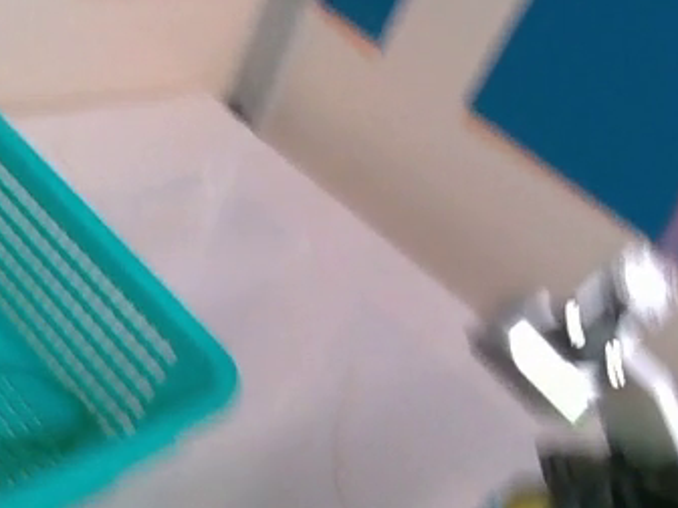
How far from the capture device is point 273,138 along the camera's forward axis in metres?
0.952

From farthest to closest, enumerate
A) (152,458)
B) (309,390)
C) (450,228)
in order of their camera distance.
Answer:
1. (450,228)
2. (309,390)
3. (152,458)

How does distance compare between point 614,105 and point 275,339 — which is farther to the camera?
point 614,105

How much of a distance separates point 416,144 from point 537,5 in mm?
178

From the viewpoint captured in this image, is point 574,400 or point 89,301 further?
point 89,301

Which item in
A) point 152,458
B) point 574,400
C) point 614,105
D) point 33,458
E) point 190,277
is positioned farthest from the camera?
point 614,105

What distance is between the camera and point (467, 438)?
0.603 metres

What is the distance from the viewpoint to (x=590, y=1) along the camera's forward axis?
718 millimetres

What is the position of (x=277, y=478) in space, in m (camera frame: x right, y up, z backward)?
(-0.039, -0.143, -0.494)

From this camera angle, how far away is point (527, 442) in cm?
63.2

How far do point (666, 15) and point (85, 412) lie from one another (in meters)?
0.560

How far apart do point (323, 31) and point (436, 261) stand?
278 millimetres

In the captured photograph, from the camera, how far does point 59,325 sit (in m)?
0.463

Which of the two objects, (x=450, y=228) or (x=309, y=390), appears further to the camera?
(x=450, y=228)

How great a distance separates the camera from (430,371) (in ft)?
2.141

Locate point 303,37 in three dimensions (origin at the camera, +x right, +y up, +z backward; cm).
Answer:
(-4.0, 23.8, -89.8)

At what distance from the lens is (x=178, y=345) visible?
1.365 ft

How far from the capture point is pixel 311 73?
0.902 metres

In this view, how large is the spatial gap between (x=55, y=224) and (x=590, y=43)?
0.497 meters

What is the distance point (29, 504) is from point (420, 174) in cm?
61.7

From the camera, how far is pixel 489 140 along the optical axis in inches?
31.38

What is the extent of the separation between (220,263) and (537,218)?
1.052 ft

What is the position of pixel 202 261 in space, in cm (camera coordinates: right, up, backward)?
(-11.1, -0.6, -64.1)
